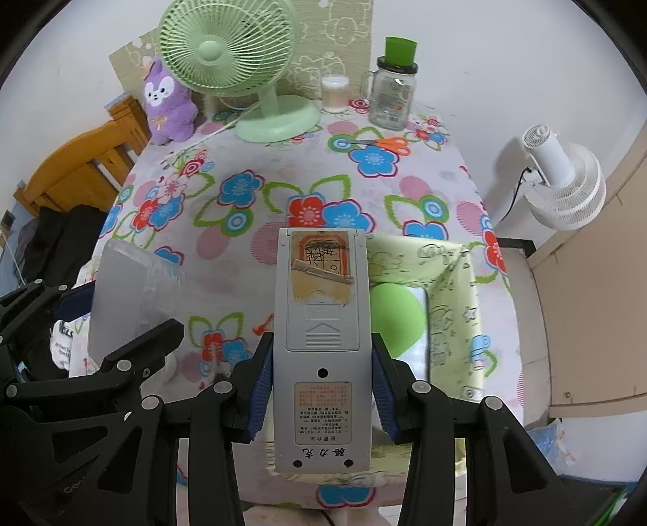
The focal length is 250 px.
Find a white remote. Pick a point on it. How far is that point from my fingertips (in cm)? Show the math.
Where the fingertips would meet: pixel (323, 345), depth ≈ 12.9 cm
White remote: pixel (322, 314), depth ≈ 11.0 cm
Ahead = object depth − fingertip depth = 11.0 − 12.9 = -1.9 cm
Right of the fingertips ≈ -0.1 cm
Down from the fingertips ≈ -2.0 cm
Straight-line distance = √(ahead² + right² + down²) = √((-1.9)² + (-0.1)² + (-2.0)²) = 2.8 cm
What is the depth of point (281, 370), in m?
0.102
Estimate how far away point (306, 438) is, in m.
0.092
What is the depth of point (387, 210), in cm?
33.2
